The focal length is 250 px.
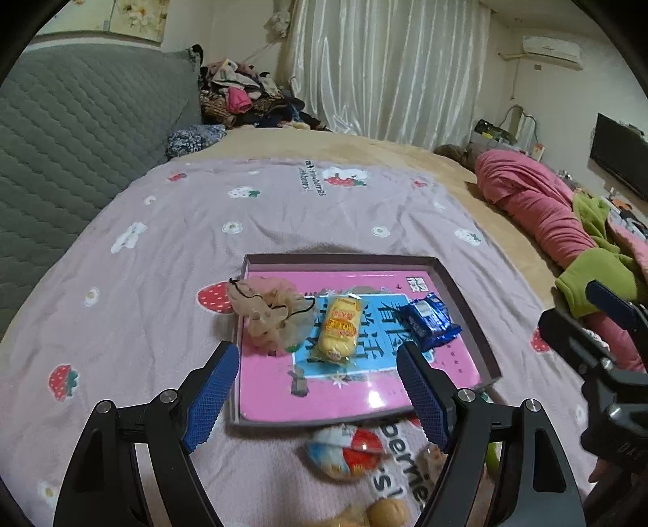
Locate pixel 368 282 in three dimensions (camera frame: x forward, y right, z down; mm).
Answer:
(366, 72, 7)

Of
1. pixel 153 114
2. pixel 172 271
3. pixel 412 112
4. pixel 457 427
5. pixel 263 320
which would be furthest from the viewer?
pixel 412 112

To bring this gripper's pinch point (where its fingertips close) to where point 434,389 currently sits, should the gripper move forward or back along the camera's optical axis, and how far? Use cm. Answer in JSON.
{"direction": "back", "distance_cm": 5.3}

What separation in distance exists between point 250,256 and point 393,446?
0.295 meters

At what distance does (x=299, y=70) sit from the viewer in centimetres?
171.4

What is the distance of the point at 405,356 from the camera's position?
106 millimetres

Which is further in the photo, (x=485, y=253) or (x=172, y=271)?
(x=485, y=253)

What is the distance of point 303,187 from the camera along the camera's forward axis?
0.579m

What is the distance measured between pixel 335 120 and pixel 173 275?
7.485ft

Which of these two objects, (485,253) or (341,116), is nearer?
(485,253)

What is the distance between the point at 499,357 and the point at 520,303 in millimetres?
165

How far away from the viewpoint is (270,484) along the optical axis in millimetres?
161

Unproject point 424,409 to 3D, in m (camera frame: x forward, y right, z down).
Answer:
(0.080, 0.040, 0.050)

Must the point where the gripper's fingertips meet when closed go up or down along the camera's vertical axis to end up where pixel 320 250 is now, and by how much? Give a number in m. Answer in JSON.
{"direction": "up", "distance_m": 0.078}

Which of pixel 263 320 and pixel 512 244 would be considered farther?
pixel 512 244

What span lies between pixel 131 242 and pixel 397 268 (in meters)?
0.474

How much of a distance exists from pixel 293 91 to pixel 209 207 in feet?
6.819

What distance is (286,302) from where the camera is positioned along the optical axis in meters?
0.281

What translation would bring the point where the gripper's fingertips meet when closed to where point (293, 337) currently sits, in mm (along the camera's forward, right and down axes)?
(134, -28, 29)

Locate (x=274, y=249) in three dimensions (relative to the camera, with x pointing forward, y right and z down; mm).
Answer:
(389, -72, -44)

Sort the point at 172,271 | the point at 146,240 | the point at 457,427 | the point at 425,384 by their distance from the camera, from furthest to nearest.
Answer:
the point at 146,240, the point at 172,271, the point at 425,384, the point at 457,427

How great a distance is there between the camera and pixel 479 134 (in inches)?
85.32

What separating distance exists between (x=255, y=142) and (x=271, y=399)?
108.9cm

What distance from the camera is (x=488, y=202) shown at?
777 mm

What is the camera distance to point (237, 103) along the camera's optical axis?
120.3 centimetres

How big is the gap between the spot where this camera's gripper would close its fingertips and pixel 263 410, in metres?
0.139

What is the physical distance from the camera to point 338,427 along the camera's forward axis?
0.608ft
